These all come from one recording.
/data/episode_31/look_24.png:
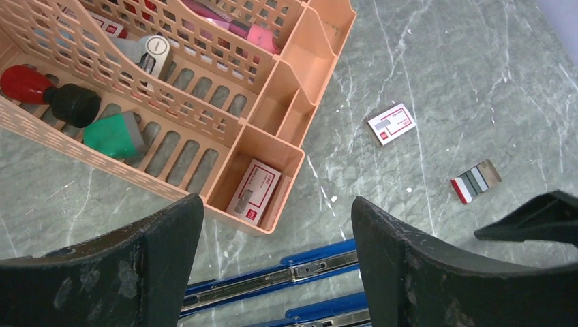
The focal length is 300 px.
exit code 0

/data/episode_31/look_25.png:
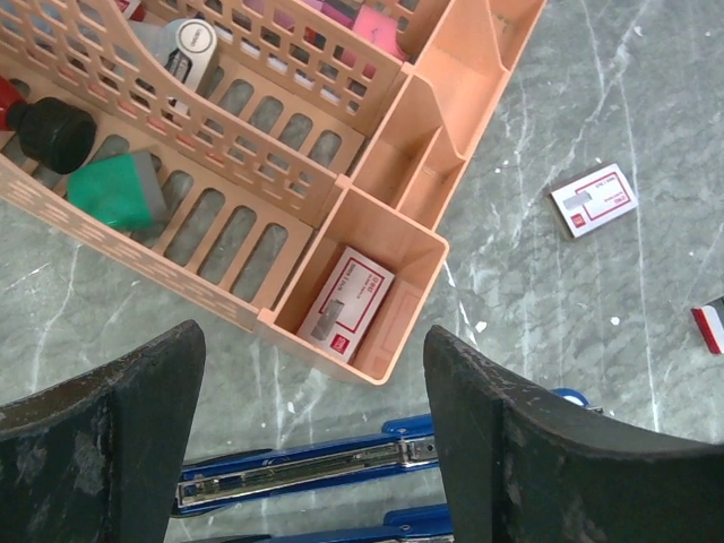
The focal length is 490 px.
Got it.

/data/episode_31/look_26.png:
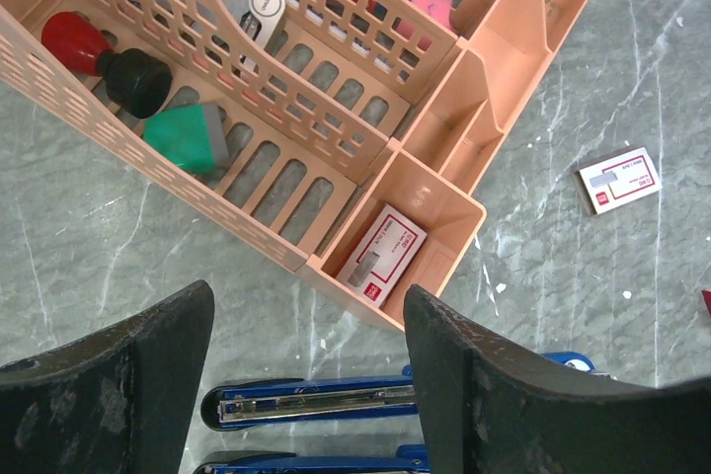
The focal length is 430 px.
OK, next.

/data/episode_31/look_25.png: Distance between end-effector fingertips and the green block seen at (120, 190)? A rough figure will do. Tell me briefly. 20 cm.
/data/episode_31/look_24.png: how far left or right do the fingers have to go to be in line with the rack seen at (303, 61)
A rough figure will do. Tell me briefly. About 2 cm to the right, I think.
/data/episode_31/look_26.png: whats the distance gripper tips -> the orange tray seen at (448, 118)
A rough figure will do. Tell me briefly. Estimated at 22 cm.
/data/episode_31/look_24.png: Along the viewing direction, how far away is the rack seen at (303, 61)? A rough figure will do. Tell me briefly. Around 38 cm.
